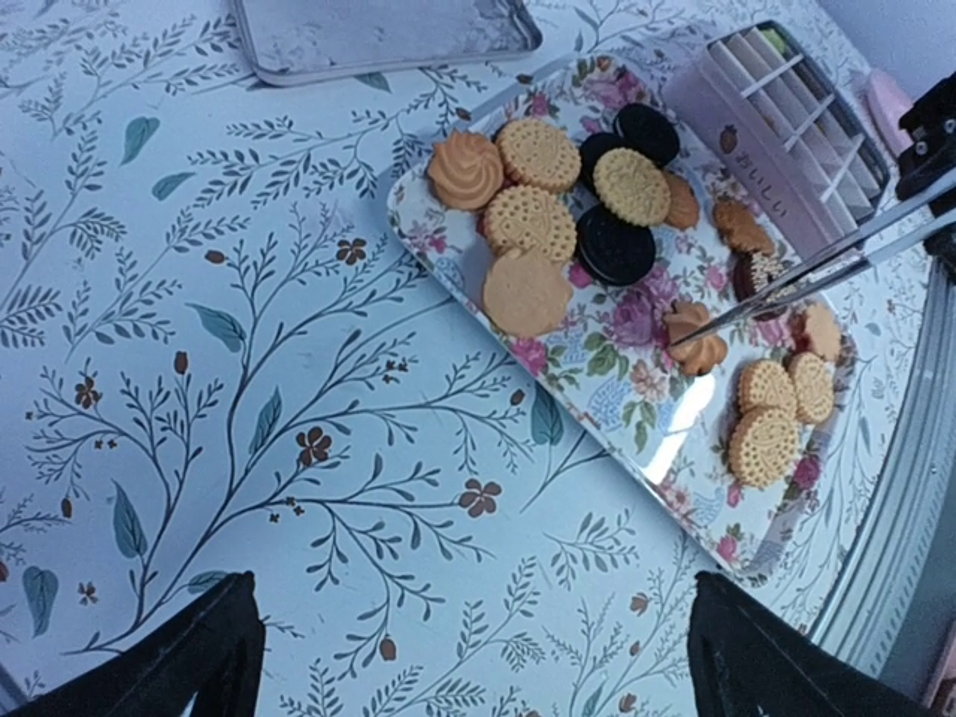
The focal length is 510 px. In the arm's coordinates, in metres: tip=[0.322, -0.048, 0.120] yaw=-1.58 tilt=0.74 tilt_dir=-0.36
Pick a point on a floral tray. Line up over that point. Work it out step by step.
Floral tray: at (662, 421)
Going straight down, the gripper lands at: (393, 538)
Error right in the image ≈ 0.139 m
Error up in the image ≈ 0.052 m
Image right, in the arm's axes = (cos(yaw), sin(yaw)) = (cos(-1.58), sin(-1.58)) = (-0.009, -1.000)
Image up, in the arm's axes = (-sin(yaw), cos(yaw)) = (1.000, -0.009)
Move = error right * image right + error up * image up = 0.139 * (-0.009, -1.000) + 0.052 * (1.000, -0.009) = (0.051, -0.139) m
Goal = tip + move = (0.322, -0.048) + (0.051, -0.139) = (0.373, -0.187) m
Distance to move = sqrt(0.051^2 + (-0.139)^2) = 0.148 m
Lined up before the move (within 0.02 m)? 0.148 >= 0.02, so no
